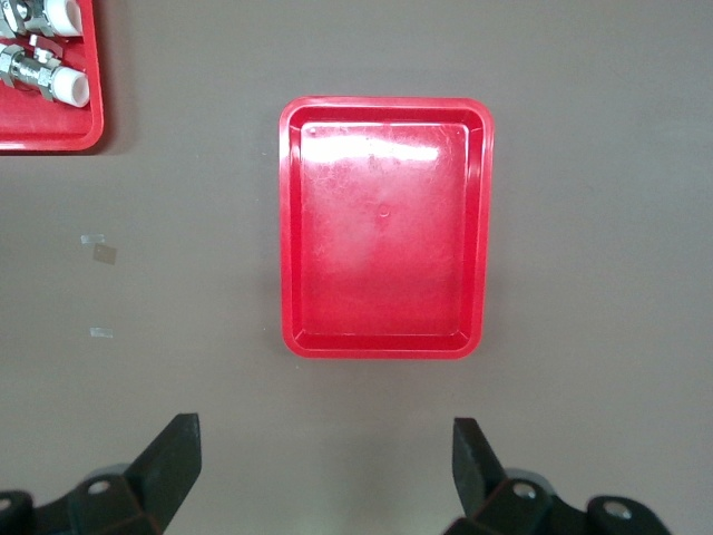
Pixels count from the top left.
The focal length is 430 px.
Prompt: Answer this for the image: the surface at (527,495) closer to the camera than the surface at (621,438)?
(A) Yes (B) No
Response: (A)

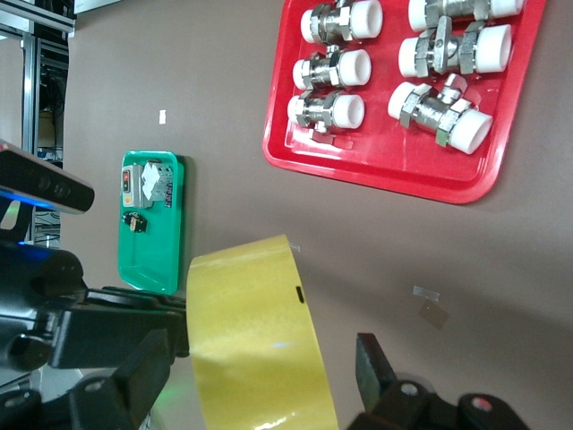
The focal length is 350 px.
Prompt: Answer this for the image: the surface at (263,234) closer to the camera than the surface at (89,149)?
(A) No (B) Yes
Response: (B)

